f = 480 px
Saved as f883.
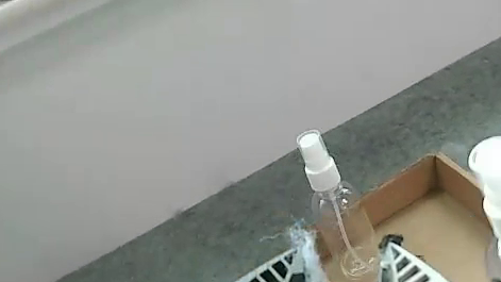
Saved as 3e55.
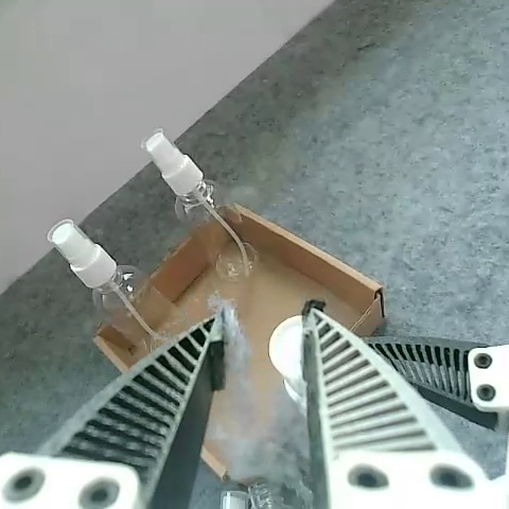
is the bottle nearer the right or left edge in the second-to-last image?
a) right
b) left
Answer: a
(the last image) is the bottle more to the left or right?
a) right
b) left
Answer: b
